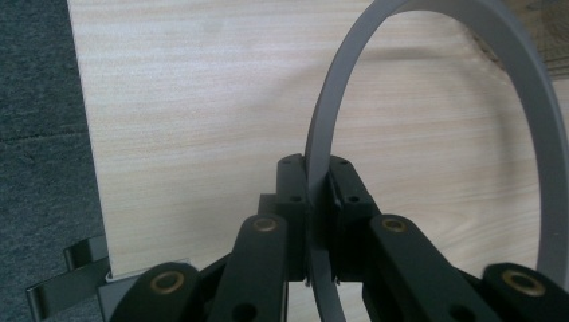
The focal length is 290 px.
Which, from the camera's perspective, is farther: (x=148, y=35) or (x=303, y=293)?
(x=303, y=293)

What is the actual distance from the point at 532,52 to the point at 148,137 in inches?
8.41

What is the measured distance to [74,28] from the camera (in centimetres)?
13.9

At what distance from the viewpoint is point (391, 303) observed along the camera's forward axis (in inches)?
2.48

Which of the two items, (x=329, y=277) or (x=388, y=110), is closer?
(x=329, y=277)

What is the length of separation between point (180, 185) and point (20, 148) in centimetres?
76.5

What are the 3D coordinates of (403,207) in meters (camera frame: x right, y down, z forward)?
(0.084, 0.033, 0.204)

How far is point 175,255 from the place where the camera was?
0.523ft

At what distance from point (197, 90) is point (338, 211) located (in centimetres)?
11.3

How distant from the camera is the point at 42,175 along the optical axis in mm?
692

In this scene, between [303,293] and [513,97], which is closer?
[303,293]

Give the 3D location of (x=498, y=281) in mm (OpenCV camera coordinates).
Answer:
(43, 24, 57)

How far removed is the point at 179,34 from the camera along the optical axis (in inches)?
6.02

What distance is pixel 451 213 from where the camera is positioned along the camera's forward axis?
0.217 meters

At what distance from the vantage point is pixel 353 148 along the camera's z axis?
0.620 feet

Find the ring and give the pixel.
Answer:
(430, 66)

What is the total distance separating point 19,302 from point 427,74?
3.194 feet

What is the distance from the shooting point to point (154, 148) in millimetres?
153
